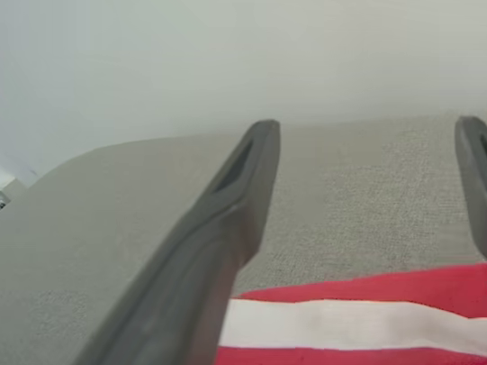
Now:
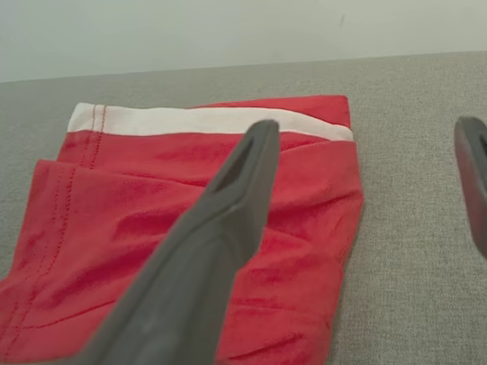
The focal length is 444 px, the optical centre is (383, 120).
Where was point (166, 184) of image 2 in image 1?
out of view
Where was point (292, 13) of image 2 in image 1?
[404, 56]
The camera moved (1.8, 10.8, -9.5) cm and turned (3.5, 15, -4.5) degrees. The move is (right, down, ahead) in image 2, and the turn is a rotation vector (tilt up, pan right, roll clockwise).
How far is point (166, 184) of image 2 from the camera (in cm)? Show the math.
Match in image 1: out of view, so can't triangulate
Estimated depth: about 22.0 cm
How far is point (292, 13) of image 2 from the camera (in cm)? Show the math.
Match in image 1: (404, 56)
Lens distortion: small
With the camera's turn undone = (404, 56) rotated by (-3.5, -15, 4.5) degrees = (291, 80)
Shift in y = 80 - 13 = 67 px
Pixels from centre = 80 - 120 = -40 px
Depth = (focal length * move down - pixels from centre * move ahead) / shift = (444 * 10.8 - (-40) * (-9.5)) / 67 = (4795.2 - 380) / 67 = 4415.2 / 67 = 65.9 cm
